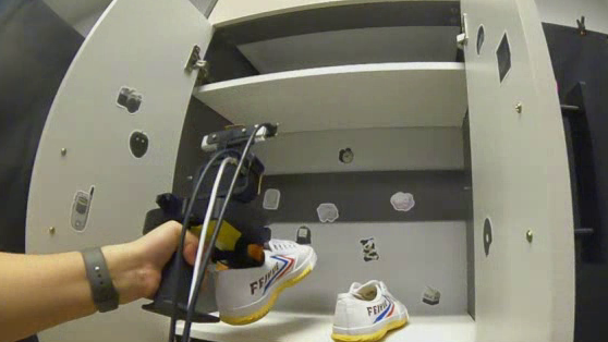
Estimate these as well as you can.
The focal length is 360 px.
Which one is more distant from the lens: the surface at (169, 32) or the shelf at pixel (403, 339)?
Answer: the surface at (169, 32)
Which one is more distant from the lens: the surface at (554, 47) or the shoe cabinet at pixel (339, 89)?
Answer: the surface at (554, 47)
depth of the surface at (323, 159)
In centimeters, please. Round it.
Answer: I'd estimate 80 centimeters.
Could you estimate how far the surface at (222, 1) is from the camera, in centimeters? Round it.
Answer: Around 67 centimeters.
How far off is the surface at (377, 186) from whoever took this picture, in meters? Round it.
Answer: 0.74 meters or so.
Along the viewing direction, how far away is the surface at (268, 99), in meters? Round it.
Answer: About 0.66 meters from the camera.
